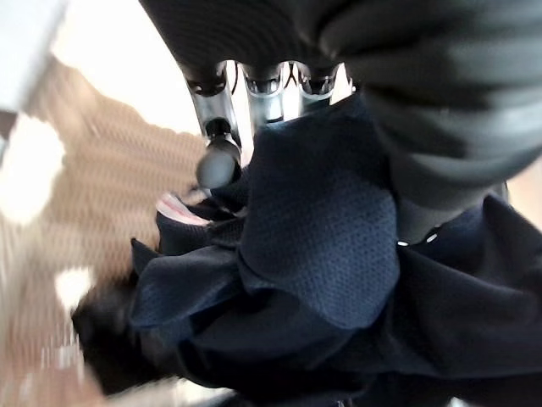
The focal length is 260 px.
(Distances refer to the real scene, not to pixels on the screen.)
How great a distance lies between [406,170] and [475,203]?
0.019 meters

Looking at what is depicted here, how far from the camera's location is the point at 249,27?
6.4 cm

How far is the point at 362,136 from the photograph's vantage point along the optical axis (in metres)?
0.077

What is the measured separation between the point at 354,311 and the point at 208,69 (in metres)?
0.087

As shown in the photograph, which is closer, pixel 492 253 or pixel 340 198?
pixel 340 198

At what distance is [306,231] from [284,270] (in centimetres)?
1.2

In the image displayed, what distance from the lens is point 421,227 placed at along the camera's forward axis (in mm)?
75

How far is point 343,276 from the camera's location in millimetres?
70

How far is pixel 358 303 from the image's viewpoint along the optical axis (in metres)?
0.071

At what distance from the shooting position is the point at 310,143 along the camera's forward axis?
0.082 metres

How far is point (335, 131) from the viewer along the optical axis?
0.262ft

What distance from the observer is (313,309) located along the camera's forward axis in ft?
0.225

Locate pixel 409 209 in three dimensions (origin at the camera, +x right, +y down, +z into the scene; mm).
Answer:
(36, -2, 72)

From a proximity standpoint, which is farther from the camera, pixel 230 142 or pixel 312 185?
pixel 230 142

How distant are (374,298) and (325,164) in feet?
0.130

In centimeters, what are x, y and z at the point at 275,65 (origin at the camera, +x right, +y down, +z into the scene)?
(0.0, -4.9, 8.6)

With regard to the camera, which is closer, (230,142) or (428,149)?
(428,149)

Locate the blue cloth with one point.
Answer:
(321, 254)
